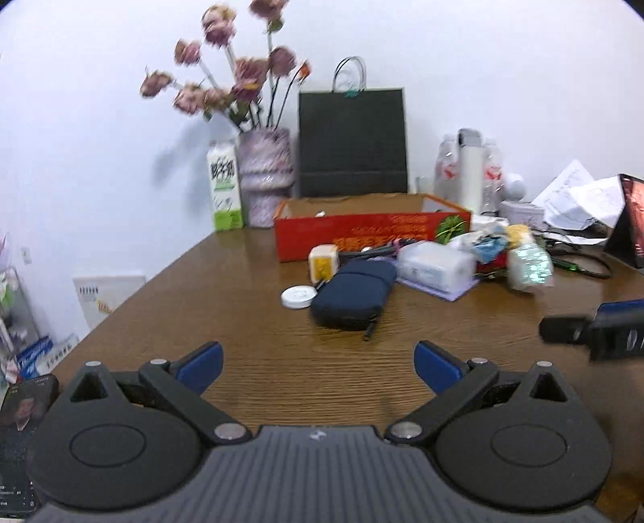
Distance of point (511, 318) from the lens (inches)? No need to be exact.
11 in

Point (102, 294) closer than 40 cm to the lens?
no

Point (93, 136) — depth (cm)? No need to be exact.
74 cm

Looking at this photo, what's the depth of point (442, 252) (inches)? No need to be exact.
14 in

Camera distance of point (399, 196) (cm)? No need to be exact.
66 cm

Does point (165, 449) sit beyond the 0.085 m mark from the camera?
no

